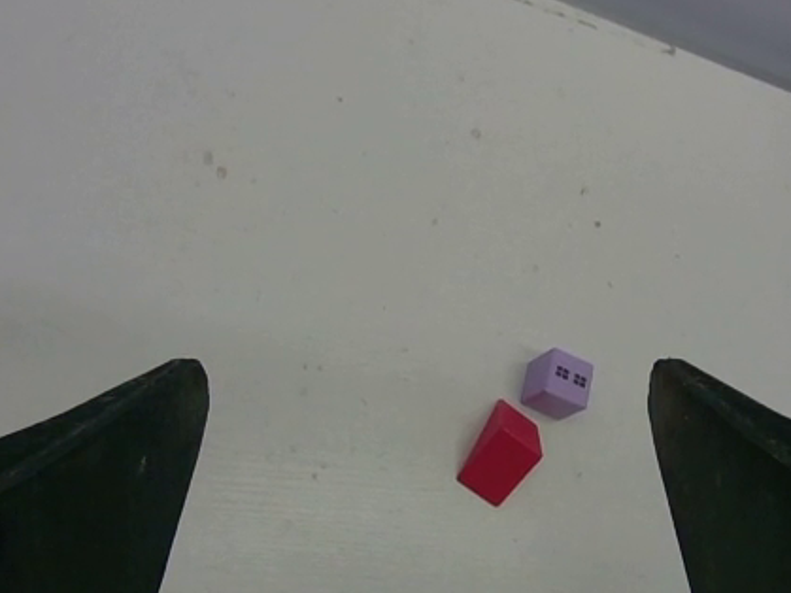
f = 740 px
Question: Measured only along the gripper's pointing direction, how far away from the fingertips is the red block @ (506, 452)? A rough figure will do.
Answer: around 12 cm

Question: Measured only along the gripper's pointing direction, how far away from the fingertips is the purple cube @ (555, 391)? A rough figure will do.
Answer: around 16 cm

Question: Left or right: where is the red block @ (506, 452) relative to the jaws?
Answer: right

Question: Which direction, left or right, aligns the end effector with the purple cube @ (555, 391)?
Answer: right

